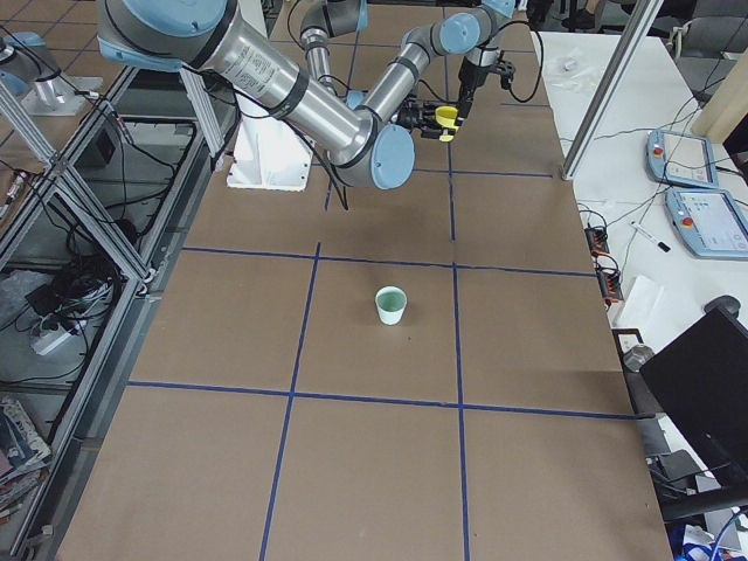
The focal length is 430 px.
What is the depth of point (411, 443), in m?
0.96
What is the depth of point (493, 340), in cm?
110.2
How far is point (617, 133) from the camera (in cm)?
174.7
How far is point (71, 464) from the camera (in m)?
1.73
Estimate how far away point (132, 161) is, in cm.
258.3
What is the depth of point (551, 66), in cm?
201.3
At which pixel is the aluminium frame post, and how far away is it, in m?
(641, 19), 1.016 m
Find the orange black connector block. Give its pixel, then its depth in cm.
(608, 271), 129.7 cm
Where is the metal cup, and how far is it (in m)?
(637, 354), 1.096 m
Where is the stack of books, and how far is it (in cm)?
(25, 452), 152.4 cm
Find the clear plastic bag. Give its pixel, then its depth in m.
(566, 69), 1.961 m
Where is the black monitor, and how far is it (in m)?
(701, 375), 0.823 m
